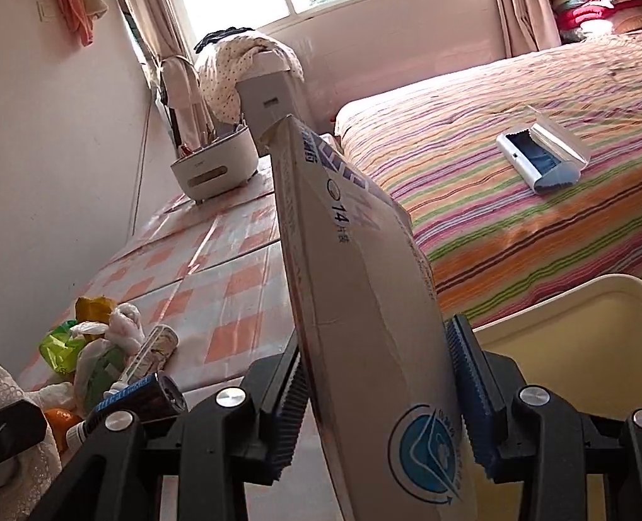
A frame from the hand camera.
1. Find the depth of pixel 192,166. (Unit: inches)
34.2
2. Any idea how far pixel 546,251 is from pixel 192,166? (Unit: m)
0.791
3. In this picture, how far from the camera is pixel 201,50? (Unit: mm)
2052
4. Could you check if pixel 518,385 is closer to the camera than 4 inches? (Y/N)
Y
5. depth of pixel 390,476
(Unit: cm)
7.6
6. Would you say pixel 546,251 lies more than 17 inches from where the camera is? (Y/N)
N
